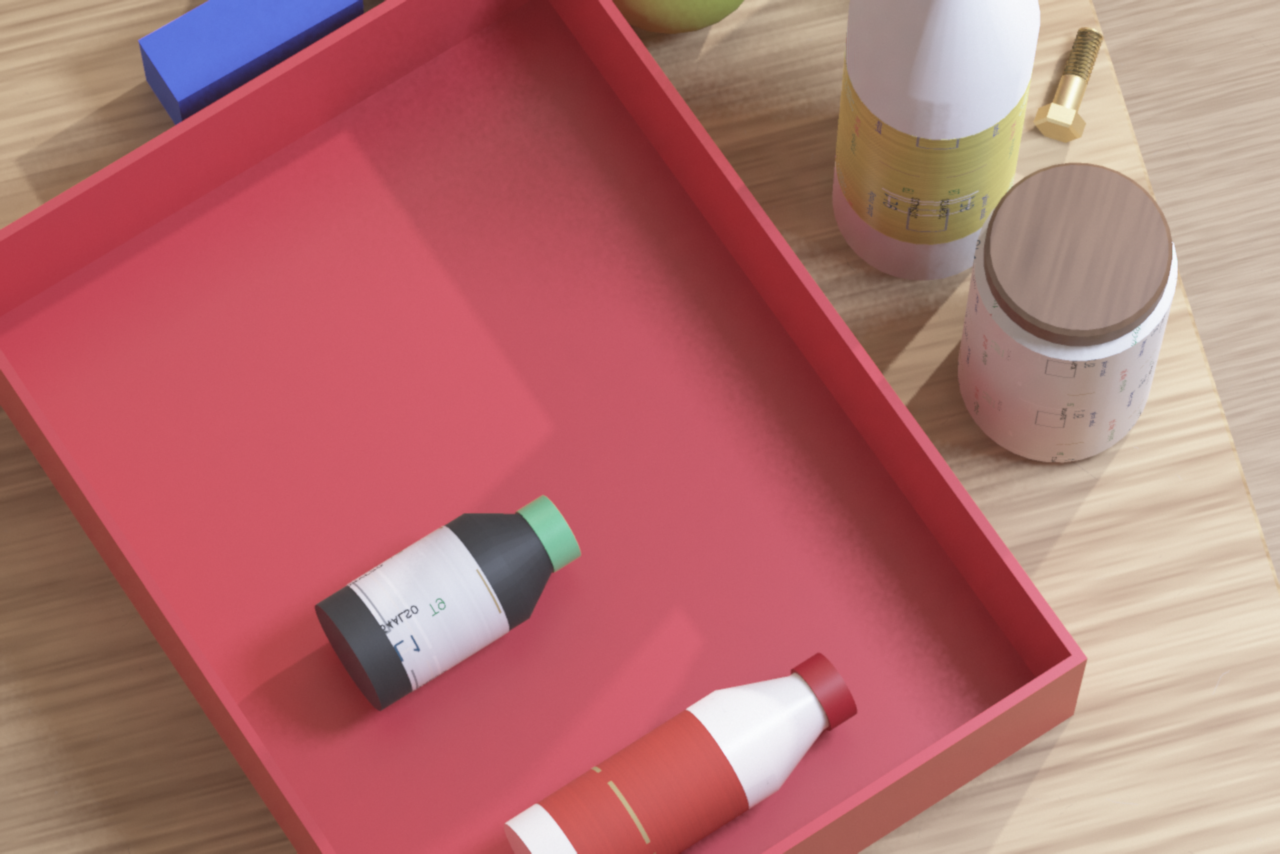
How far is pixel (602, 672) from me, looking through this camera in m? Reply in plain English.
Answer: From where the picture was taken, pixel (602, 672) is about 2.31 m away.
depth from camera for pixel (614, 18)
I need it in m. Reply in plain English.
Answer: The z-distance from the camera to pixel (614, 18) is 2.34 m.
Could you check if the bottle near (444, 597) is closer to the camera than 5 m? (Y/N)
Answer: Y
